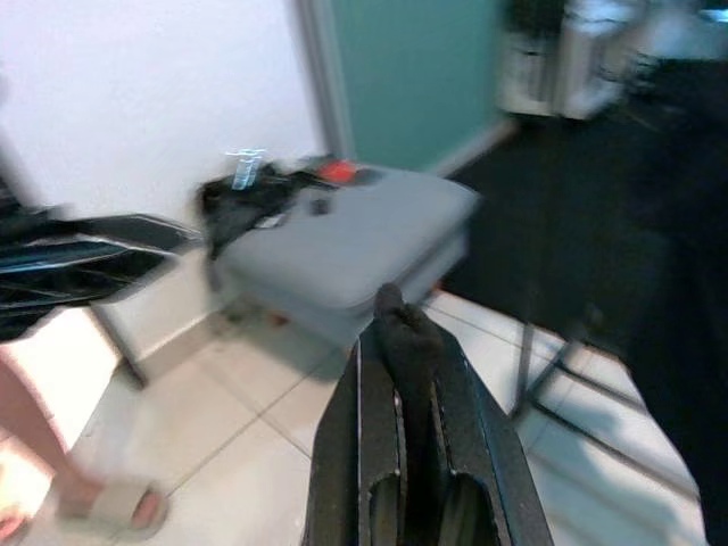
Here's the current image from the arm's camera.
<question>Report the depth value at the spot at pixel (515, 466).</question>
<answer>6.6 centimeters</answer>
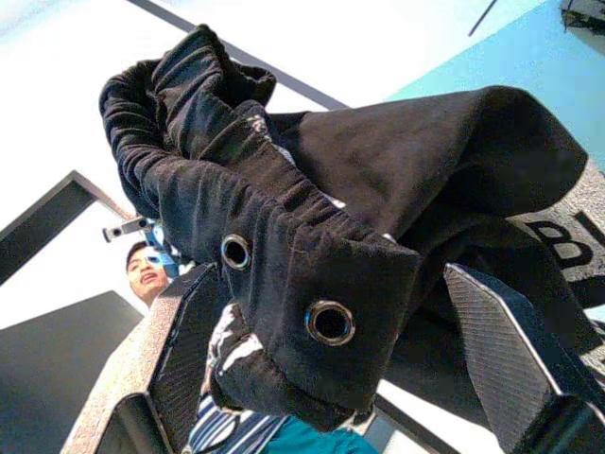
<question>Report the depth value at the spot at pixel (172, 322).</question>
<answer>8.1 centimeters</answer>
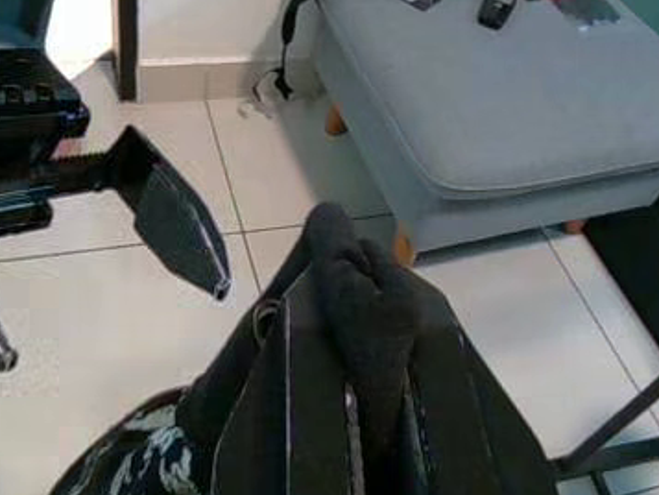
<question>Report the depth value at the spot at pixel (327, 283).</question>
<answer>8.3 centimeters</answer>
